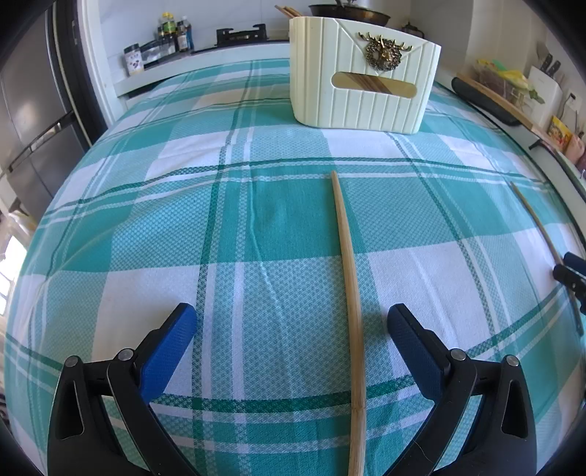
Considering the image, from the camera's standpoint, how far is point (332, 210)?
0.495 feet

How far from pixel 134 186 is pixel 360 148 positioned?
0.720ft

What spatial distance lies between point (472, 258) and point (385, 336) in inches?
3.68

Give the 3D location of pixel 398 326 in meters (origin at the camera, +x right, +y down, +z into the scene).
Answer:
(0.050, 0.039, 0.091)

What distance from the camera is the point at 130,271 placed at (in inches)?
4.80

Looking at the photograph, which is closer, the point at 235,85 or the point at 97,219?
the point at 97,219

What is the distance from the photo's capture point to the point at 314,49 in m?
0.15

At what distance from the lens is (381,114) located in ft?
0.67

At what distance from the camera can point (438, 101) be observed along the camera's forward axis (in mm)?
343

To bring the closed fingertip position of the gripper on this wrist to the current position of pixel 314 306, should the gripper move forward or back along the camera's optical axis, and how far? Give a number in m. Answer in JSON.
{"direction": "back", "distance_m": 0.018}

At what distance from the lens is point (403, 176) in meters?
0.17

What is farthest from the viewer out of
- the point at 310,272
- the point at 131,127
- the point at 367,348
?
the point at 131,127

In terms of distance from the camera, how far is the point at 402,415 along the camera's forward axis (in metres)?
0.08

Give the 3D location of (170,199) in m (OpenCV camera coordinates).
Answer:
(-0.095, -0.034, 0.157)

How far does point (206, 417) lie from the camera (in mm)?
77

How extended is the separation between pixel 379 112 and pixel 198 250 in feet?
0.73

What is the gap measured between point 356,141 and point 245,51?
51.6cm

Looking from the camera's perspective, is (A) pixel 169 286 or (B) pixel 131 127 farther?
(B) pixel 131 127

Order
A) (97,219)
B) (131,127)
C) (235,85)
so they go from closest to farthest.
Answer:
(97,219) → (131,127) → (235,85)

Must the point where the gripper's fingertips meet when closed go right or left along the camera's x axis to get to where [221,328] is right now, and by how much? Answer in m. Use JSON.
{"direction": "left", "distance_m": 0.035}

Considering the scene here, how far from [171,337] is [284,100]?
0.31m

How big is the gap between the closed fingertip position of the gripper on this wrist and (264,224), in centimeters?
5.1

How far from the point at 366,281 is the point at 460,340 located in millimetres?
71

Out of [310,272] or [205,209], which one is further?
[205,209]

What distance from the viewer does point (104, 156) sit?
21.8 centimetres

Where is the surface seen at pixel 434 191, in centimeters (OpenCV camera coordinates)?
(12.4, -4.4, 16.5)

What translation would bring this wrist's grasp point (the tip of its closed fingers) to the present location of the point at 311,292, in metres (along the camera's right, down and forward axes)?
(0.011, -0.008, -0.013)
